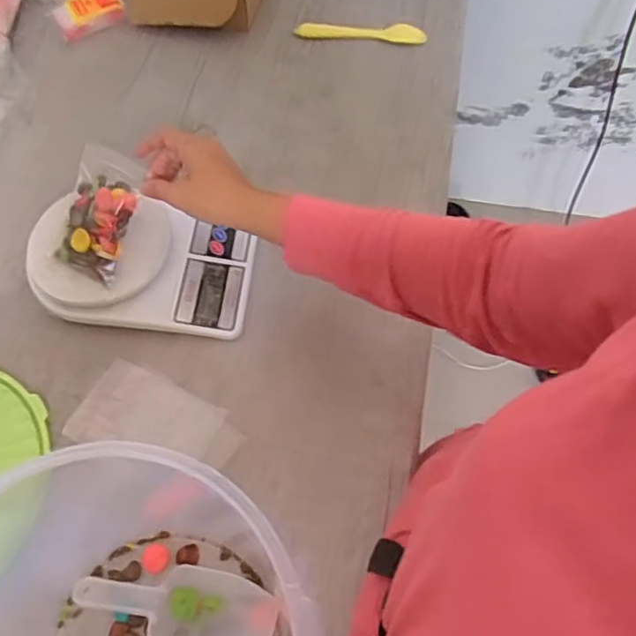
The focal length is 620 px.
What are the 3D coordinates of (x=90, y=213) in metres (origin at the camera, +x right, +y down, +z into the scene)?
(-0.204, -0.094, 0.532)

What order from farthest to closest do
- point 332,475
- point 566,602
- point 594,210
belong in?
point 594,210 → point 332,475 → point 566,602

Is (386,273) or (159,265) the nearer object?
(386,273)

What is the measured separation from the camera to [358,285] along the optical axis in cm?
45.7

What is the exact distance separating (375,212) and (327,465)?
21.2cm

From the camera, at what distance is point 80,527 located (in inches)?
18.64

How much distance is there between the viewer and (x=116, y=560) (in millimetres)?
477

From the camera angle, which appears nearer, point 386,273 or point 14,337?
point 386,273

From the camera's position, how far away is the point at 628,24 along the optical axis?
0.98 meters

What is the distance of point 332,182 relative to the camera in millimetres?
688

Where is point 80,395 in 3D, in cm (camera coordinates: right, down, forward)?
(-20.9, 6.6, 53.2)

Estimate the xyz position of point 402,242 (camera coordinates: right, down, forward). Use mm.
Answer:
(59, -55, 436)

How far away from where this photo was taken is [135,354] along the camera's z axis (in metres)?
0.55

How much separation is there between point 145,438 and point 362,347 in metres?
0.20

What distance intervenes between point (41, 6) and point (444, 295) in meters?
0.69

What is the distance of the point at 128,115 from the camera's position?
0.67m

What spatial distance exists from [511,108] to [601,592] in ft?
3.66

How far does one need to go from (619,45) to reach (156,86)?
78.4 cm

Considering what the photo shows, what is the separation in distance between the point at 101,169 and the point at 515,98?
2.877 feet

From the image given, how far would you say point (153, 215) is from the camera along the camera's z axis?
0.58 metres

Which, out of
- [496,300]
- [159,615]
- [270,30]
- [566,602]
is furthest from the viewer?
[270,30]

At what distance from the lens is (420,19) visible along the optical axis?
771mm
